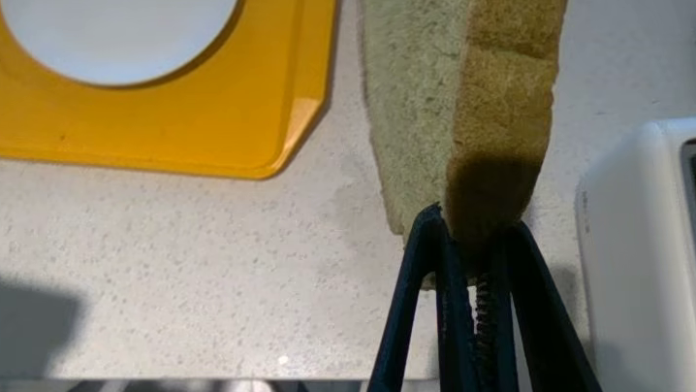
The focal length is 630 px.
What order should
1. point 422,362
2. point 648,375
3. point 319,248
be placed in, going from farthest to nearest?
point 319,248, point 422,362, point 648,375

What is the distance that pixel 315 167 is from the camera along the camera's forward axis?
21.32 inches

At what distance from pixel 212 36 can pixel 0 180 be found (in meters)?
0.212

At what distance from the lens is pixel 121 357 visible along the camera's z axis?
50.1cm

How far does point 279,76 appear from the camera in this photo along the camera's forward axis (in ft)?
1.851

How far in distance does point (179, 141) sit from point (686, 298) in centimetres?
40.9

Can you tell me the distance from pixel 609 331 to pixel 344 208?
0.232m

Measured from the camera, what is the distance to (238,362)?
1.633 feet

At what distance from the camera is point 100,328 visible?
50.8 cm

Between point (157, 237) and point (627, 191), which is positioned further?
point (157, 237)

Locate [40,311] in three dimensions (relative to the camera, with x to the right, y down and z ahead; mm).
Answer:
(-243, 93, 514)

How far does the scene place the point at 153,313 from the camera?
0.511 meters

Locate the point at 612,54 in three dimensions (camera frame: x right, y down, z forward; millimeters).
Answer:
(240, -128, 563)

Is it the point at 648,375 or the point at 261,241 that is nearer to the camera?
the point at 648,375

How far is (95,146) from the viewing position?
0.552 m

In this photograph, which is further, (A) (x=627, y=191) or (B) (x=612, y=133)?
(B) (x=612, y=133)

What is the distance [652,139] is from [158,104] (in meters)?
0.396

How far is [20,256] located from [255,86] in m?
0.235

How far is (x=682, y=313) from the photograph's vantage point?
13.59 inches

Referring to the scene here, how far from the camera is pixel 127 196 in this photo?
540mm

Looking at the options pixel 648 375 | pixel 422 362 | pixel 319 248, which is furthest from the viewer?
pixel 319 248

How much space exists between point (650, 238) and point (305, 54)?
0.312m

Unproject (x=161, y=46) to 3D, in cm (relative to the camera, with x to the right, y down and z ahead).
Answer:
(-15.6, -12.4, 56.1)
